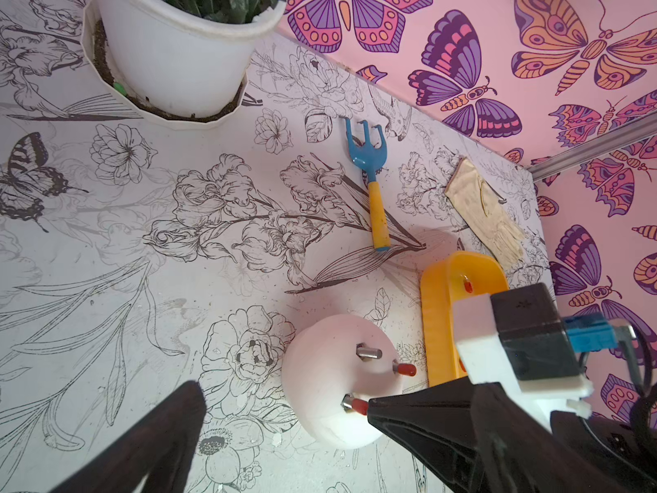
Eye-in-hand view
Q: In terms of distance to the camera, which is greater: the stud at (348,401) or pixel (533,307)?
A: stud at (348,401)
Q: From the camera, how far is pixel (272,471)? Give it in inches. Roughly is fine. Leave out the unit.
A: 12
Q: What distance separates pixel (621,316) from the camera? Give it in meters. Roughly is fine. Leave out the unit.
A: 0.61
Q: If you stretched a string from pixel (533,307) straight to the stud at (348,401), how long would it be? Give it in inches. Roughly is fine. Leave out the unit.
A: 6
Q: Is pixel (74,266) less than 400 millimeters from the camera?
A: Yep
